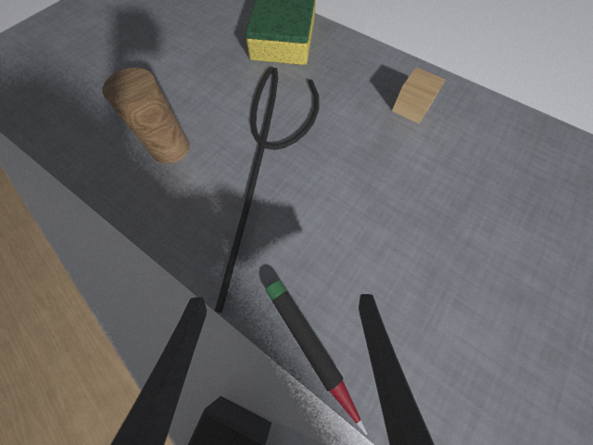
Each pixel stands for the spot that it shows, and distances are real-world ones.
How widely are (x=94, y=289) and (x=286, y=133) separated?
0.618ft

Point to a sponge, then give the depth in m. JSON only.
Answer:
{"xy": [281, 31], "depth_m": 0.248}

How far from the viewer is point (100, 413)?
0.91 m

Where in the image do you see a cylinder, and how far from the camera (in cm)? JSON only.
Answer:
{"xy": [146, 113], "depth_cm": 17.6}

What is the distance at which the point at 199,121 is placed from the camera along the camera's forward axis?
24.1 centimetres

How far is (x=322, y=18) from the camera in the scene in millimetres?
302

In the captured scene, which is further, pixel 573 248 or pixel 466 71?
pixel 466 71

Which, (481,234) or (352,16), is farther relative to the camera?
(352,16)

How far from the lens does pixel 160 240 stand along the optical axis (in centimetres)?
19.6

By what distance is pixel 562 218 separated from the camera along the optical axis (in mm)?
204

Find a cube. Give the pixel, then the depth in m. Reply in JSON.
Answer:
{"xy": [418, 95], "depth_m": 0.220}

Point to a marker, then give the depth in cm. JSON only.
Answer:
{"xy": [312, 349], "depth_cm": 15.7}

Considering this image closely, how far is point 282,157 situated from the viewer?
0.741 ft

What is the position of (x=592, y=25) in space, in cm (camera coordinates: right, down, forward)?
(33.4, -22.2, 29.9)

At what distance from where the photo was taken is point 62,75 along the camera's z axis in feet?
0.86

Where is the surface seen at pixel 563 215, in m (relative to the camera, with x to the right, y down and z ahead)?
(0.207, -0.005, 0.205)

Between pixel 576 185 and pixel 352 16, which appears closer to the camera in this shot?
pixel 576 185

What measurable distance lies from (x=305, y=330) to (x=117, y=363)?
3.734 feet

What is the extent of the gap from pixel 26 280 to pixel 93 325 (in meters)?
0.37

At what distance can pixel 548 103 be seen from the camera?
252 millimetres

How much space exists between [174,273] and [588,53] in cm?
46.0
